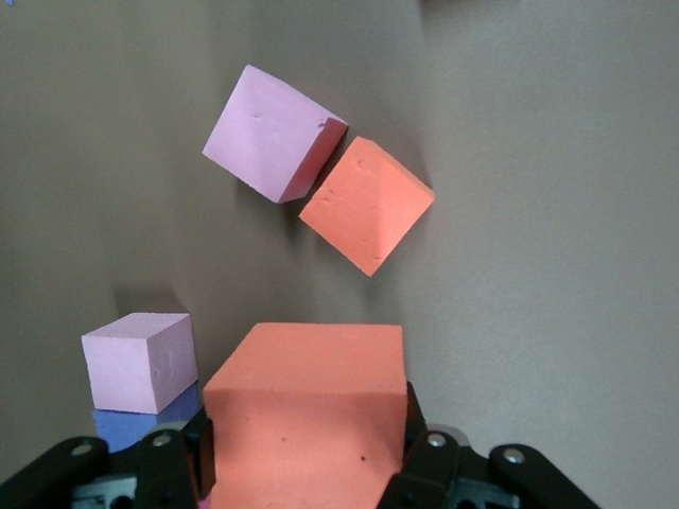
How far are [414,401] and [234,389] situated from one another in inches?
2.38

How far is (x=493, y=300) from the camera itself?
302 millimetres

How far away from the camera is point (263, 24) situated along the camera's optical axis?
294 mm

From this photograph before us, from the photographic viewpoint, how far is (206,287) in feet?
1.15

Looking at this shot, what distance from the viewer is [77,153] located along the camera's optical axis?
13.68 inches

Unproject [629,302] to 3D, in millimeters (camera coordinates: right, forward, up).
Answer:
(199, 283, -30)

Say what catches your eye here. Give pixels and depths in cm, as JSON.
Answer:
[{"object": "orange block", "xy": [309, 414], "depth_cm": 11.9}]

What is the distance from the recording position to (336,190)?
9.84 inches

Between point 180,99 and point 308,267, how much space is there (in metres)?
0.17

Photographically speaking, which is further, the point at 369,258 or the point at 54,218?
the point at 54,218

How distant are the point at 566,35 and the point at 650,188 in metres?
0.11

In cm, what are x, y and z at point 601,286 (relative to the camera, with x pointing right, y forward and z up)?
(18.0, 28.5, -1.9)

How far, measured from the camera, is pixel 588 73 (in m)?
0.26

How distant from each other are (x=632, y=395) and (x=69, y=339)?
48.4cm

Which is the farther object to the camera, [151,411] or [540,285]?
[151,411]

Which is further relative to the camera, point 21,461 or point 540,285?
point 21,461

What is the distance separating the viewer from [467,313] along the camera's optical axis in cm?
30.8

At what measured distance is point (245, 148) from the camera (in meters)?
0.26
